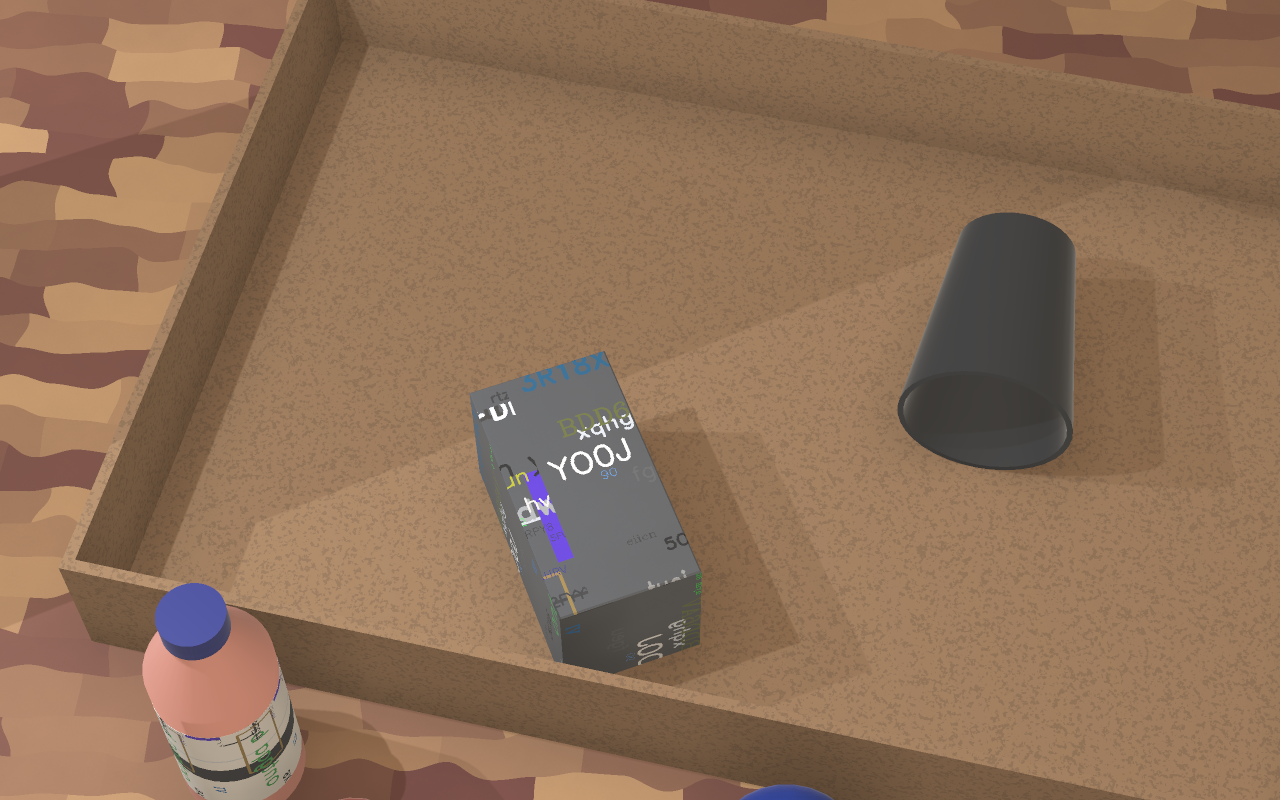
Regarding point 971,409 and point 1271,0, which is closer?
point 971,409

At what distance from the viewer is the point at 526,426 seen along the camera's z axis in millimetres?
1118

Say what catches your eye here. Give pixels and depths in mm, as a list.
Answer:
- box [587, 517]: 1091 mm

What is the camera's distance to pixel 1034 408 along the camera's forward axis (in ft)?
3.907

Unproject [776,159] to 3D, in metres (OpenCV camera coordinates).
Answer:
(0.076, -0.133, 1.299)

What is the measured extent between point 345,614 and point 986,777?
1.064 ft

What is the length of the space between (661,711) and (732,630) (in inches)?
3.77

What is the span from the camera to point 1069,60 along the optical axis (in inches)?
52.72

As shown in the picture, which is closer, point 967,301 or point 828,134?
point 967,301

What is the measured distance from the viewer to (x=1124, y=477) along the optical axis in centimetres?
118.7

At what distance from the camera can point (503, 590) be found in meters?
1.155

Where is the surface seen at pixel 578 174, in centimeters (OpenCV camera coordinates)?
(-3.4, -12.5, 129.4)

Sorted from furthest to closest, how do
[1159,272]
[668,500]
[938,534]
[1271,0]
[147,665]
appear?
[1271,0] > [1159,272] > [938,534] > [668,500] > [147,665]

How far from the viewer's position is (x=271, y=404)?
3.986 ft

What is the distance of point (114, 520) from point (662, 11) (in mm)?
400

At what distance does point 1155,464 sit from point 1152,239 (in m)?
0.142

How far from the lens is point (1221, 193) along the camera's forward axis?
1279 mm

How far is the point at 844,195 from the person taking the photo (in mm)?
1285
